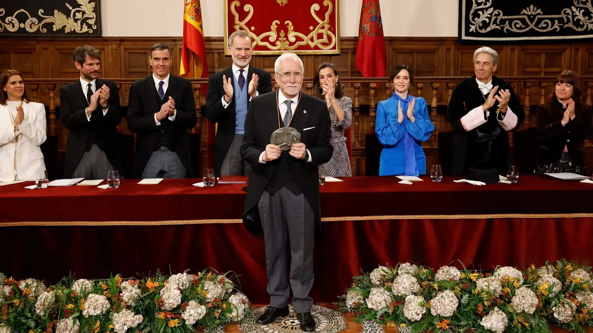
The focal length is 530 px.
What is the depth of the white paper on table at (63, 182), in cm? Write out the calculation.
Edge pixels: (49, 182), (81, 180)
Real size ≈ 22.1 cm
Apparent size = √((81 - 49)² + (182 - 180)²) = 32 px
Distance = focal length × real size / apparent size = 530 × 22.1 / 32 = 366.0 cm
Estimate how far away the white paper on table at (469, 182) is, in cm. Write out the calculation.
Edge pixels: (454, 180), (485, 184)
Real size ≈ 20.5 cm
Apparent size = √((485 - 454)² + (184 - 180)²) = 31 px
Distance = focal length × real size / apparent size = 530 × 20.5 / 31 = 350.5 cm
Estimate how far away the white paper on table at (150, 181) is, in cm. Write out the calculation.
Edge pixels: (138, 181), (161, 181)
Real size ≈ 15.5 cm
Apparent size = 161 - 138 = 23 px
Distance = focal length × real size / apparent size = 530 × 15.5 / 23 = 357.2 cm
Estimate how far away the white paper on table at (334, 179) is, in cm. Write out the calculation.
Edge pixels: (324, 180), (342, 180)
Real size ≈ 12.4 cm
Apparent size = 342 - 324 = 18 px
Distance = focal length × real size / apparent size = 530 × 12.4 / 18 = 365.1 cm
